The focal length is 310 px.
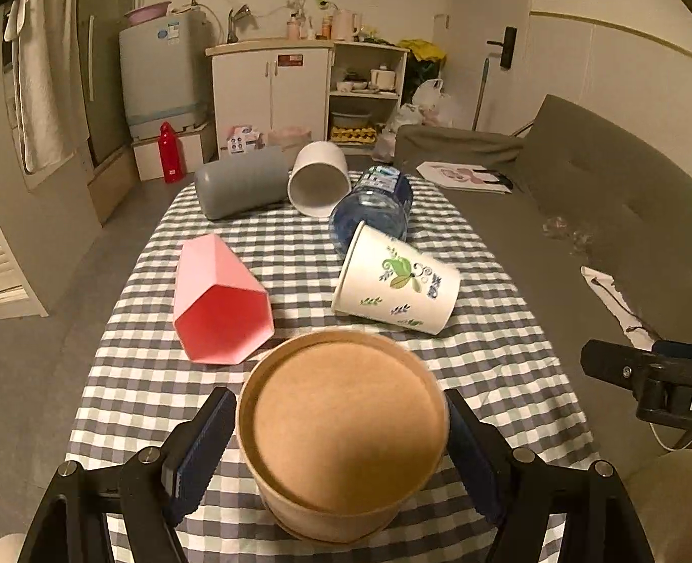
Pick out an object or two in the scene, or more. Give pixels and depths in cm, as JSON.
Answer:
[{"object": "table", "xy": [499, 368], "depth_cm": 21.3}, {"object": "brown cup", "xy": [342, 434], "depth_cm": 9.7}]

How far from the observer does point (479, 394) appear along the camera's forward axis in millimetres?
196

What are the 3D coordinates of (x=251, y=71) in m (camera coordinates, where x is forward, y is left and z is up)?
(1.495, 0.545, 1.272)

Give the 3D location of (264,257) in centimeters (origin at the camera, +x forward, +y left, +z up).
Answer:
(29.6, 7.9, 2.4)

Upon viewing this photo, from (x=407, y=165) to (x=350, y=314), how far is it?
100.0 centimetres

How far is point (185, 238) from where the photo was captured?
1.031ft

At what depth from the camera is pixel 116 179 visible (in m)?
1.372

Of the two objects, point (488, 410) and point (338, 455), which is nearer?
point (338, 455)

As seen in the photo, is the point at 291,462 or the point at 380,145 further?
the point at 380,145

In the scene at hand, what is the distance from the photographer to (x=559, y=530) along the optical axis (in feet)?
0.377

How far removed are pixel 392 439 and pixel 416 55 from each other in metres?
2.251

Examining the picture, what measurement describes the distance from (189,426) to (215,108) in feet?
6.696

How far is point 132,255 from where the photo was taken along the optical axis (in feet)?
3.551

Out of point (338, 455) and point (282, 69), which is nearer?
point (338, 455)

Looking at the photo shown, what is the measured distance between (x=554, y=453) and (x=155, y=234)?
0.444 m

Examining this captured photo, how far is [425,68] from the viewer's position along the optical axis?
1.711 metres

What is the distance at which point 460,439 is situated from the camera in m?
0.085

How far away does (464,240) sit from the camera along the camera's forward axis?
350 mm
